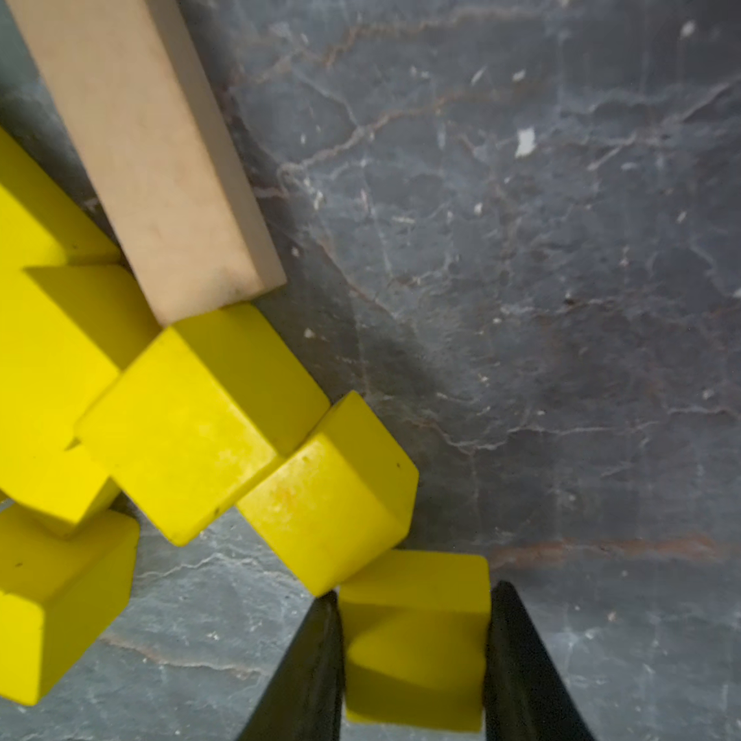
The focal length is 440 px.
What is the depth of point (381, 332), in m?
0.100
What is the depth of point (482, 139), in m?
0.088
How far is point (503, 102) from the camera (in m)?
0.085
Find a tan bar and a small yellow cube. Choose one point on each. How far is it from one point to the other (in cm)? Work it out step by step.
Tan bar: at (152, 148), depth ≈ 8.2 cm
Small yellow cube: at (414, 647), depth ≈ 8.5 cm
Gap across the image ≈ 10.2 cm
Depth gap = 8.5 − 8.2 = 0.3 cm
Straight-line distance = √(gap across the image² + depth gap²) = √(10.2² + 0.3²) = 10.2 cm
